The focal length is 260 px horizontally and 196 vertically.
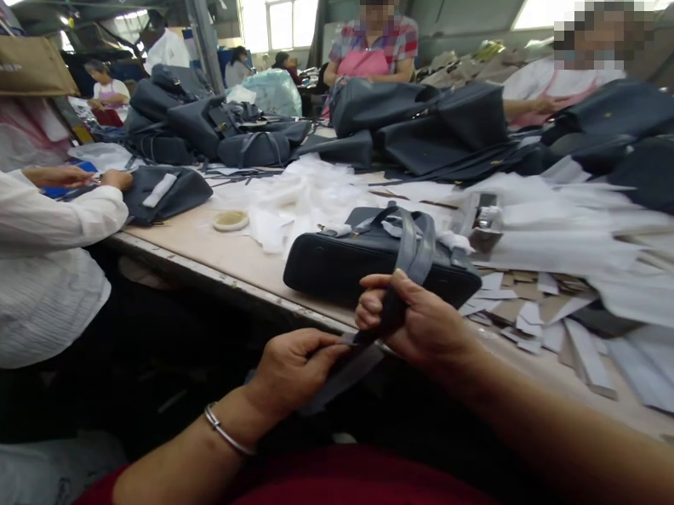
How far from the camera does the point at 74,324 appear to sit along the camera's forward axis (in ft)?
1.436

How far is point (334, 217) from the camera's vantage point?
0.736 meters

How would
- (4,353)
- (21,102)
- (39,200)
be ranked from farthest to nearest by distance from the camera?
(21,102) → (4,353) → (39,200)

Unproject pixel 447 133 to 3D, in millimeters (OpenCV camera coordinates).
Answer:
(333, -499, 909)

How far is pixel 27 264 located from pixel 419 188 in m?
0.967

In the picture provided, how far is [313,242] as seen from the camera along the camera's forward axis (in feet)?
1.372

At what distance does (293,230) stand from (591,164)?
841 millimetres

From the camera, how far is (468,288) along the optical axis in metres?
0.415

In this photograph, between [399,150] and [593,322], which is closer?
[593,322]

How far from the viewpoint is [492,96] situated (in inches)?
31.09

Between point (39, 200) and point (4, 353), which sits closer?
point (39, 200)

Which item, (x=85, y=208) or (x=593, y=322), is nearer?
(x=85, y=208)

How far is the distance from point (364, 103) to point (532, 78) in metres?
1.092

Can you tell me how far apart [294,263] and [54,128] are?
3.963 feet

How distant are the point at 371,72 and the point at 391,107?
85.0 centimetres

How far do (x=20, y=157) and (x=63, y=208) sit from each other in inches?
33.44

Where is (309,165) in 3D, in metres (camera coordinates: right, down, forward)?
(-0.098, -0.414, 0.920)

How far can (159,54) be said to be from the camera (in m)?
1.185

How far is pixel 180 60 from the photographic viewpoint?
1.226 metres

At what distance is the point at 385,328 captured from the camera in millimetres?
318

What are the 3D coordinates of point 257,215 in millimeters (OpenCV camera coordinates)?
(-204, -125, 641)

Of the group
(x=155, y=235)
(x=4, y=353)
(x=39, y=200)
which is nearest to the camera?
(x=39, y=200)

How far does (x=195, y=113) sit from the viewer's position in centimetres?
85.8
